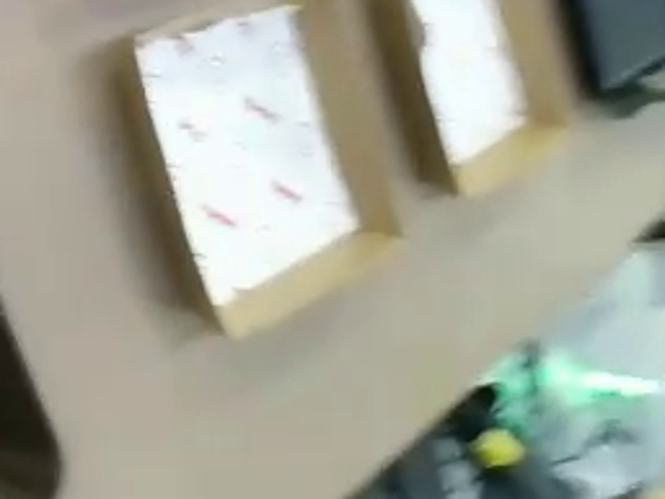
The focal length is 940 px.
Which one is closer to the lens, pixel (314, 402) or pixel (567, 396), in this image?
Pixel (314, 402)
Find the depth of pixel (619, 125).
Around 73.2cm
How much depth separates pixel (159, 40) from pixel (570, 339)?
Around 54.3cm
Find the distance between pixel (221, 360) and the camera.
Around 44.9cm
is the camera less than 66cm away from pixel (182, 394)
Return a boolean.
True
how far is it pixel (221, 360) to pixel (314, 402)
Around 6.7cm
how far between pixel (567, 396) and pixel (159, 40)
Around 66.3cm
